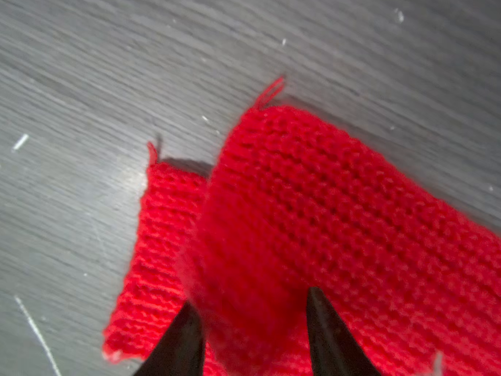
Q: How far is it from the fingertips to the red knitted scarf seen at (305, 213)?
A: 3.6 cm
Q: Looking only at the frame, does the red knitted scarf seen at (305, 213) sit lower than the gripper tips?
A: no
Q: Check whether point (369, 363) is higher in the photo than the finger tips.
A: no
